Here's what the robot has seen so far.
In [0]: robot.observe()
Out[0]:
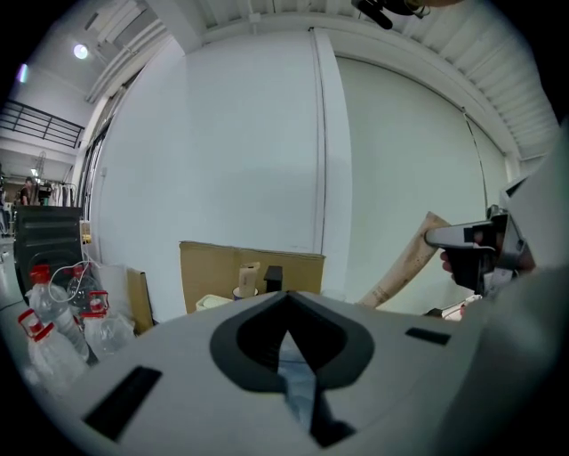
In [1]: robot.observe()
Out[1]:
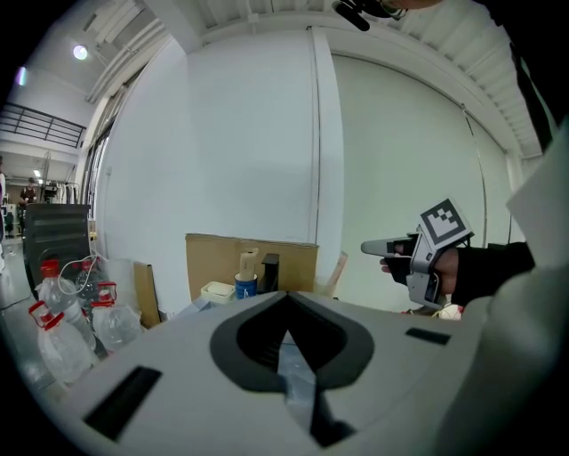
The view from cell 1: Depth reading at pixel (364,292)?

Looking through the camera, pixel (364,292) is about 66.8 cm away.

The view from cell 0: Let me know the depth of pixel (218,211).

The depth of pixel (218,211) is 52.2 cm.

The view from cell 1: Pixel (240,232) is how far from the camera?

The distance between the camera and pixel (240,232) comes out to 56.4 cm.

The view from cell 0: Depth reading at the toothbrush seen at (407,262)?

The range from the camera to the toothbrush seen at (407,262) is 16.6 cm.

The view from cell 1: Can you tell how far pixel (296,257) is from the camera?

The z-distance from the camera to pixel (296,257) is 50.5 cm.

